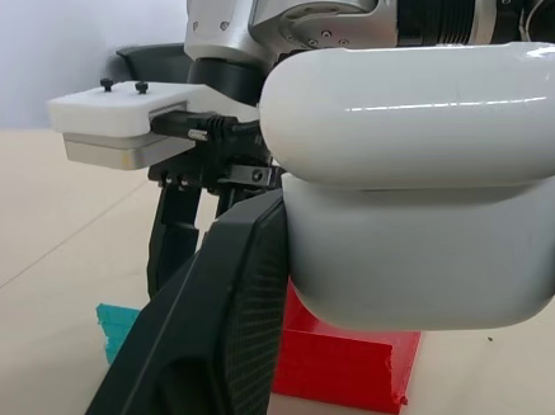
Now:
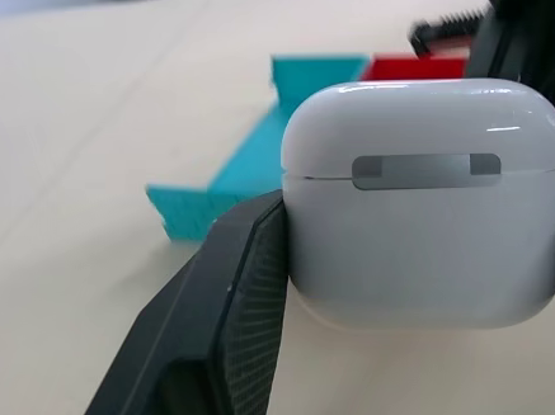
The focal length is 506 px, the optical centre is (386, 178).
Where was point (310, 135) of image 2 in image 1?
moved
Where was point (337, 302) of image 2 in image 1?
moved
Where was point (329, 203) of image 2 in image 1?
moved
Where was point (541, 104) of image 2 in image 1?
moved
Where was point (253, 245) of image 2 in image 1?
on the gripper
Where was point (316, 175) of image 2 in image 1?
moved
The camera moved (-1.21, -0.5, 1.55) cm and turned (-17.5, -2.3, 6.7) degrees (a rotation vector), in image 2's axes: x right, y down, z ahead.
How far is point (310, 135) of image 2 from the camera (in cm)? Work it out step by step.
Same point in image 1: it moved, so can't triangulate
Estimated depth ≈ 8.9 cm
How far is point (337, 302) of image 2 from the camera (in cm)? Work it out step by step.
Same point in image 1: it moved, so can't triangulate
Estimated depth ≈ 9.1 cm
